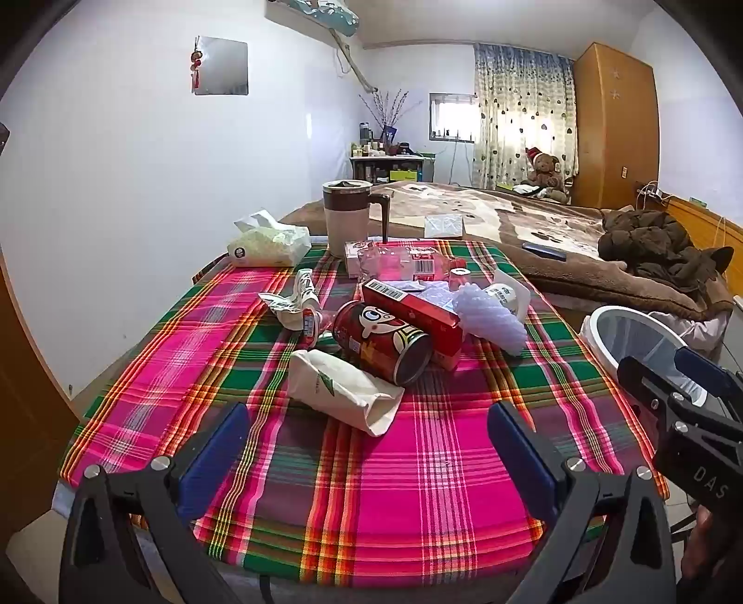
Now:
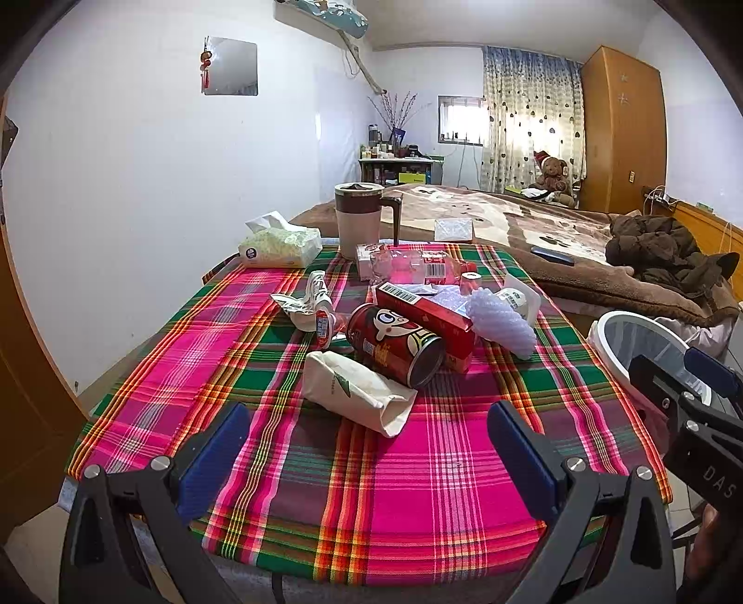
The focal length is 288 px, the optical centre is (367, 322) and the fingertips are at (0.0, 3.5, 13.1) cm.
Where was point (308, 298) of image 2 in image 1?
[295, 297]
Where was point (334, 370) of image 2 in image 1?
[318, 369]
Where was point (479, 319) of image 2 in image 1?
[467, 315]
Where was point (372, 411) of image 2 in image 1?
[356, 410]
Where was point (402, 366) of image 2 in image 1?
[388, 364]
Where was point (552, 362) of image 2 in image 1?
[543, 358]
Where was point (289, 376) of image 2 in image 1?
[276, 375]
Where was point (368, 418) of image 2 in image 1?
[353, 417]
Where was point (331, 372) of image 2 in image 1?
[315, 371]
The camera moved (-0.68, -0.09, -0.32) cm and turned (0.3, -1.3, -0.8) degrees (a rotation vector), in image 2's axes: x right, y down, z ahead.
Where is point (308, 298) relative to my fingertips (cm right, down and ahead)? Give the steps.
Match in image 1: (295, 297)
Lens distortion: small
Without the rotation = (295, 297) rotated by (-0.3, 1.3, 0.8) degrees = (302, 298)
Shift in x = 302 − 308 = -6 px, too small to triangulate
Depth ≈ 36.4 cm
Right of the camera = (x − centre x) × depth / focal length = (308 − 367) × 36.4 / 288 = -7.5 cm
Down from the camera = (y − centre y) × depth / focal length = (298 − 322) × 36.4 / 288 = -3.0 cm
From the fingertips = (right, down, depth) − fingertips = (-7.5, -3.0, 36.4) − (0.0, 3.5, 13.1) = (-7.5, -6.5, 23.3) cm
Is that point where the fingertips would close? no
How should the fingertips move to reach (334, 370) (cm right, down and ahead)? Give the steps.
Match in image 1: (318, 369)
Lens distortion: small
Without the rotation = (318, 369) rotated by (-0.3, 1.3, 0.8) degrees = (324, 370)
Shift in x = 324 − 334 = -10 px
Pixels from centre = 324 − 367 = -43 px
Depth = (focal length × move right − pixels from centre × move ahead) / shift = (288 × (-0.68) − (-43) × (-0.32)) / (-10) = (-195.84 − 13.76) / (-10) = -209.6 / (-10) = 21.0 cm
Right of the camera = (x − centre x) × depth / focal length = (334 − 367) × 21.0 / 288 = -2.4 cm
Down from the camera = (y − centre y) × depth / focal length = (370 − 322) × 21.0 / 288 = 3.5 cm
From the fingertips = (right, down, depth) − fingertips = (-2.4, 3.5, 21.0) − (0.0, 3.5, 13.1) = (-2.4, 0.0, 7.9) cm
Is that point where the fingertips would close? no
